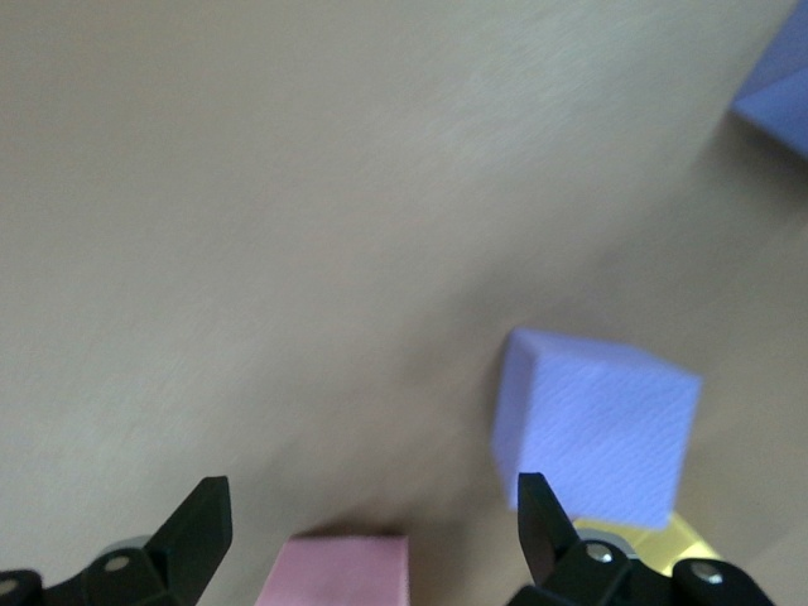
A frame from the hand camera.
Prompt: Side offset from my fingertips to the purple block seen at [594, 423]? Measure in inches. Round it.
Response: Right: 3 in.

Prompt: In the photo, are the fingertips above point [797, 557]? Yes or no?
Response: Yes.

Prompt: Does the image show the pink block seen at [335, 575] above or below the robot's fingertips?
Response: Below.

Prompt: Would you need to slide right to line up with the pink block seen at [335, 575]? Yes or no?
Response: No.

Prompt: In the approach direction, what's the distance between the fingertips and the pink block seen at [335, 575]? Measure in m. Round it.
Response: 0.05 m.

